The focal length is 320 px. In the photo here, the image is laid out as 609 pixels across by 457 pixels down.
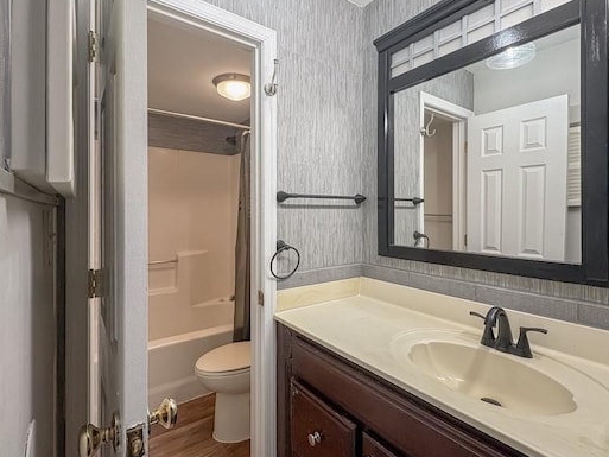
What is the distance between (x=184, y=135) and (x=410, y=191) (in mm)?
2307

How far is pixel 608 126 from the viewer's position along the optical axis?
0.97 meters

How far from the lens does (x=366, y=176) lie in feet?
5.81

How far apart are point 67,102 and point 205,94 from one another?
2.32 meters

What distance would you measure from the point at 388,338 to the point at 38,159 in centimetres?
111

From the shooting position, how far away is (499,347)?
3.63 feet

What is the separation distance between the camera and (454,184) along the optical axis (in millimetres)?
1422

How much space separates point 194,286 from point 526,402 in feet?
9.14

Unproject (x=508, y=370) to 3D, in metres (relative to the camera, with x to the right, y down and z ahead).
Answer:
(0.65, 0.45, 1.06)

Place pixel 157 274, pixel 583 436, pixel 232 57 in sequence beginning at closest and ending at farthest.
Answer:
pixel 583 436 < pixel 232 57 < pixel 157 274

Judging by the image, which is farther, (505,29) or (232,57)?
(232,57)

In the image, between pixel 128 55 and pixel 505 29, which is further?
pixel 505 29

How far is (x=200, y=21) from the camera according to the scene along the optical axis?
1202 mm

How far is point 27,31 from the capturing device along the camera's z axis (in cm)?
44

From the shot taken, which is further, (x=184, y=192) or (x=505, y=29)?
(x=184, y=192)

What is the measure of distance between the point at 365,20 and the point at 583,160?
4.21ft

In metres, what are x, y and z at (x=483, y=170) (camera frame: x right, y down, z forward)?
(0.74, -0.24, 1.31)

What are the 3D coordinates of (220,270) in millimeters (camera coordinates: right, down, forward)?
(-880, 422, 3368)

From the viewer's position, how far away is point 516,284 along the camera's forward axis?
1.19 metres

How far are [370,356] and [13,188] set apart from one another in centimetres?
96

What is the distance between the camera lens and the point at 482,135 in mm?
1302

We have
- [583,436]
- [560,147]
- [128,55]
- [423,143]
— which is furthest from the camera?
[423,143]

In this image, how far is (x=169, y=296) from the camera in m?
2.99
